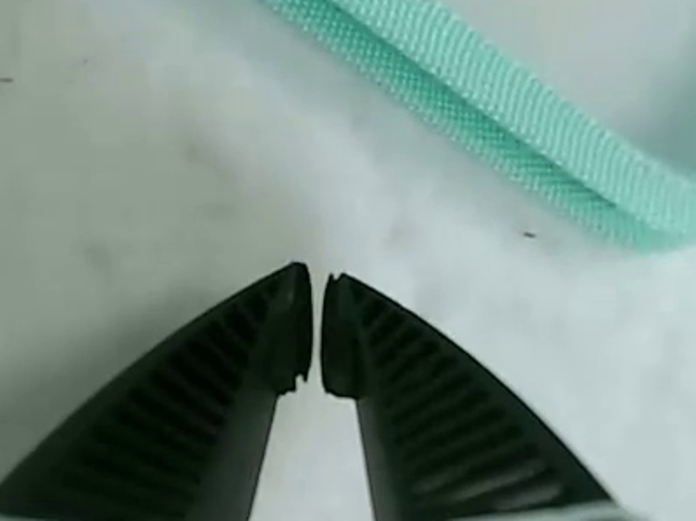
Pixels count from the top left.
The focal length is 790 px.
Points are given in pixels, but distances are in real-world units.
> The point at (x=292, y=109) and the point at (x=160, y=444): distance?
Around 91 mm.
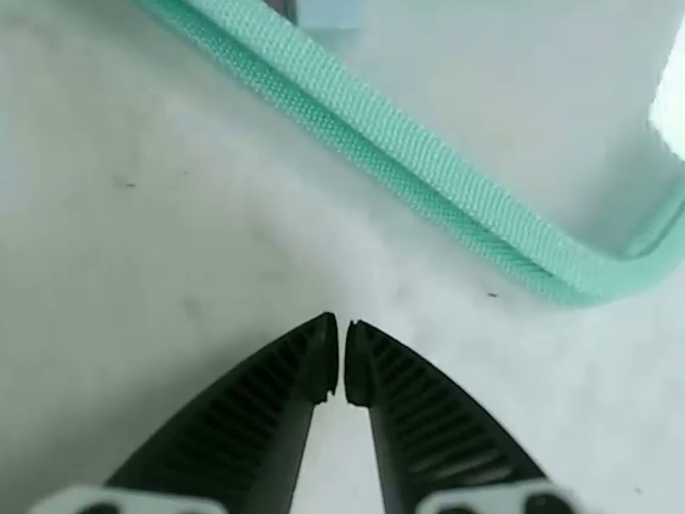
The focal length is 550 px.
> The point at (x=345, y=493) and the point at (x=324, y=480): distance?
Around 8 mm.
